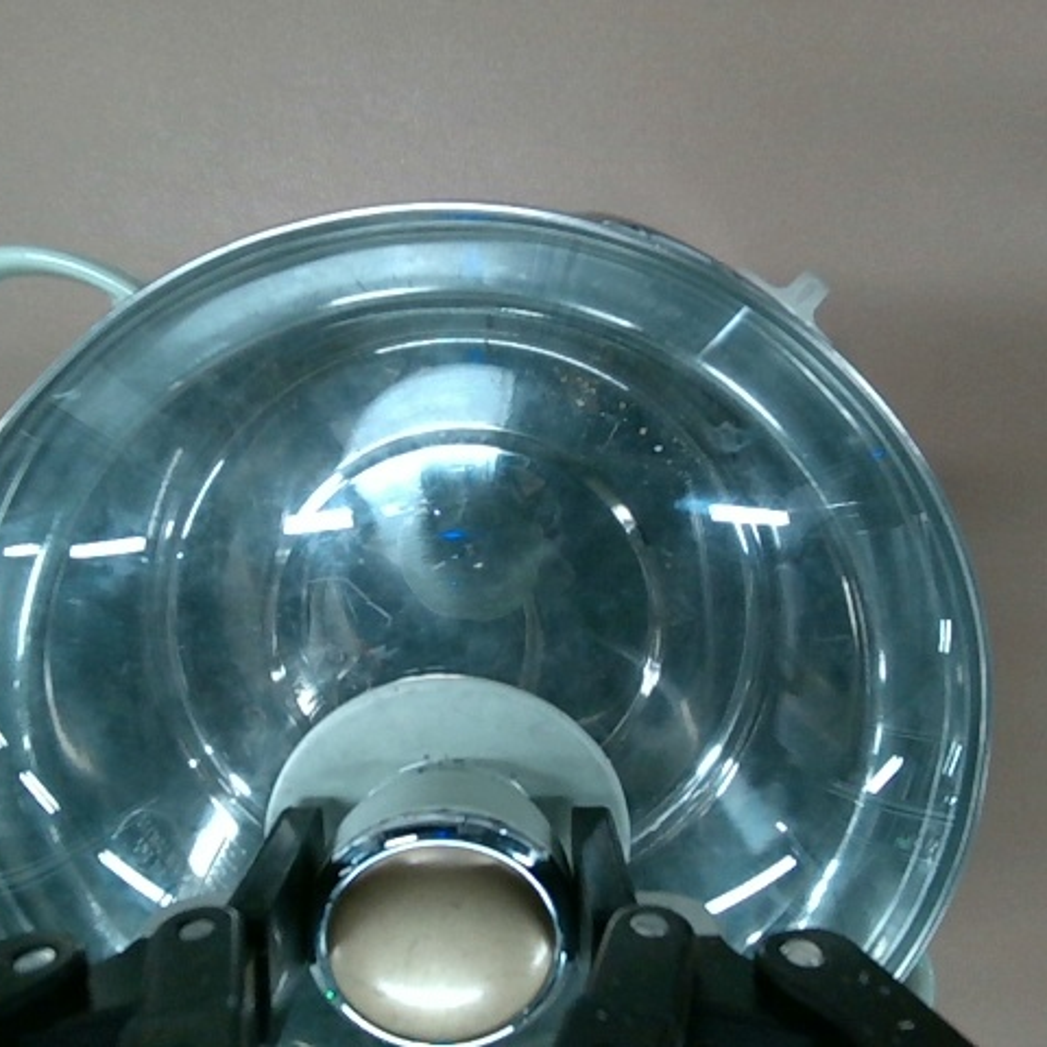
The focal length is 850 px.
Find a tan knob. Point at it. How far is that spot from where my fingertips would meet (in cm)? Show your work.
Where the fingertips would meet: at (444, 852), depth ≈ 16.4 cm
Tan knob: at (439, 939), depth ≈ 13.6 cm
Ahead = object depth - fingertip depth = 13.6 - 16.4 = -2.8 cm
Right of the fingertips ≈ 0.1 cm
Down from the fingertips ≈ 0.3 cm
Straight-line distance = √(ahead² + right² + down²) = √((-2.8)² + 0.1² + 0.3²) = 2.8 cm
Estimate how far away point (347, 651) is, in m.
0.229
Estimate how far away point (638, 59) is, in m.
0.288
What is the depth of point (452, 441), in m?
0.217
